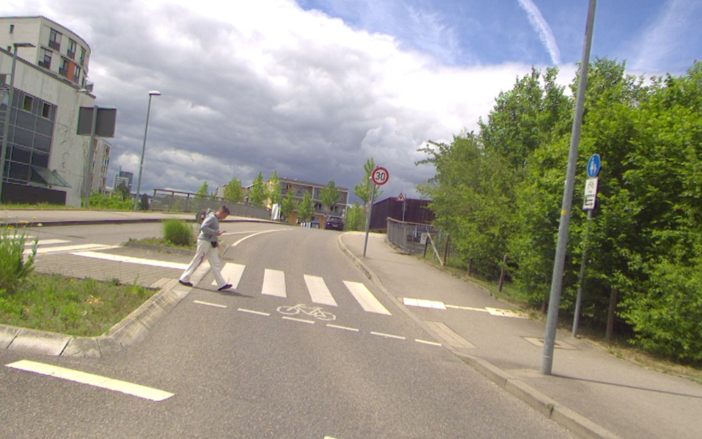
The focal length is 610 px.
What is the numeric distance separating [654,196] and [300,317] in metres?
6.20

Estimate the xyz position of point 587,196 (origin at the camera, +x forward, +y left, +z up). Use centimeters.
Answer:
(1156, -446, 41)

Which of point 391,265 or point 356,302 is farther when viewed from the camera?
point 391,265

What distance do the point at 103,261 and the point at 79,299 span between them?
17.0 feet

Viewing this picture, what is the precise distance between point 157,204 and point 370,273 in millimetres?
20293

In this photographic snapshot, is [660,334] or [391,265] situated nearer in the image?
[660,334]

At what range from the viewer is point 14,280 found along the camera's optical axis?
7712mm

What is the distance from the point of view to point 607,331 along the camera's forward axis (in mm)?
11879

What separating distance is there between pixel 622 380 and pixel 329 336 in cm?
380

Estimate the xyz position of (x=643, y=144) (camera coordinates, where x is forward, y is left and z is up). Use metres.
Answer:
(10.74, -5.09, 1.25)

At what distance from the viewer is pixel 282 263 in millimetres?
17185

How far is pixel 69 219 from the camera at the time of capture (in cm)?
2129

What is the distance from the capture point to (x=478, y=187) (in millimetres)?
20540

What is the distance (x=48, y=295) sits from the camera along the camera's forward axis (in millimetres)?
7666

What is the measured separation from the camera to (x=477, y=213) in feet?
59.2

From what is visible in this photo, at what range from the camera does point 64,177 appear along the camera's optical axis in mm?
48938

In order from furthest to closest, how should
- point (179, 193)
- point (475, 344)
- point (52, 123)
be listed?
1. point (52, 123)
2. point (179, 193)
3. point (475, 344)

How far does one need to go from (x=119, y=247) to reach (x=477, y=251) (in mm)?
10035

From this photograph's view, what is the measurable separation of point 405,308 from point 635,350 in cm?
422

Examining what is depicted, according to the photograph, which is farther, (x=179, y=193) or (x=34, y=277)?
(x=179, y=193)

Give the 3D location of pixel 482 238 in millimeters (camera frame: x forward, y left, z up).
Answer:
(17612, -3800, -534)

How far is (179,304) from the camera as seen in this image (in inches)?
357

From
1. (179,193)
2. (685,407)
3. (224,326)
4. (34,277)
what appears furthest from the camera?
(179,193)
